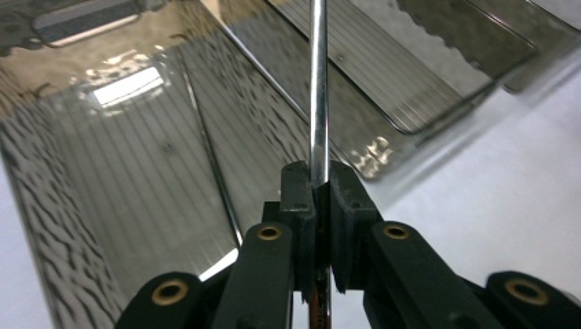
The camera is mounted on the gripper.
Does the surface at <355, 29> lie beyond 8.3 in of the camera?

Yep

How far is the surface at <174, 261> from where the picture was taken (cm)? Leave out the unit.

20.9

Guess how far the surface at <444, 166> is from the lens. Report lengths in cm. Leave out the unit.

26.3

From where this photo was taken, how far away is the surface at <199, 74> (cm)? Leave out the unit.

29.1

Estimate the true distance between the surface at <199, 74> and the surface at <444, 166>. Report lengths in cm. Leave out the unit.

24.5

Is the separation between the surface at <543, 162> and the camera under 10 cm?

Nope

